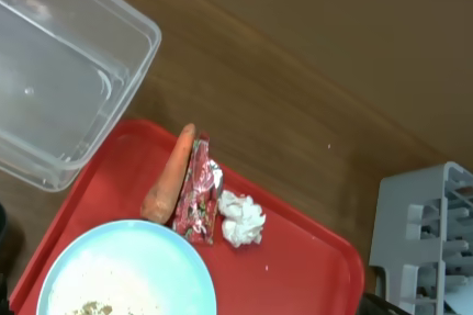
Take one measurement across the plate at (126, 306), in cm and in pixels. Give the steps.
Actual size: about 18.3 cm
Edges: (38, 301), (215, 301)
Apparent size = 215 - 38 = 177 px
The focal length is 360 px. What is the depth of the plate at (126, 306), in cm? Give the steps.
Depth = focal length * actual size / apparent size = 360 * 18.3 / 177 = 37.2 cm
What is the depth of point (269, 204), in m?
0.479
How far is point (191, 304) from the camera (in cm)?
39.7
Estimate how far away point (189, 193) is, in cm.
42.6
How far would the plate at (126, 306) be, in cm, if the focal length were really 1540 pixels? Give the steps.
Depth = focal length * actual size / apparent size = 1540 * 18.3 / 177 = 159.2 cm
